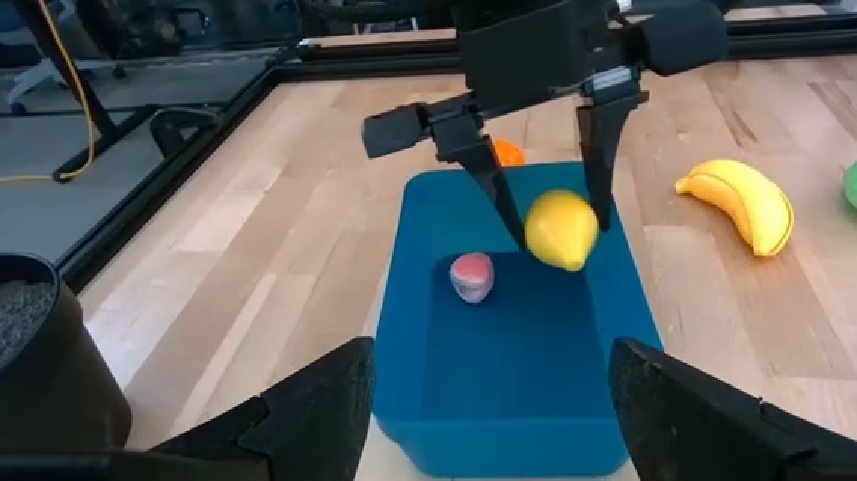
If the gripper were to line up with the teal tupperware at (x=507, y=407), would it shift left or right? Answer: Hmm, right.
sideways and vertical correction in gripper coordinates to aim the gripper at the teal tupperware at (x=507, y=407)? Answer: Move 20 millimetres right and 101 millimetres down.
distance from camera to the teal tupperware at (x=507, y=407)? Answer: It's 264 millimetres away.
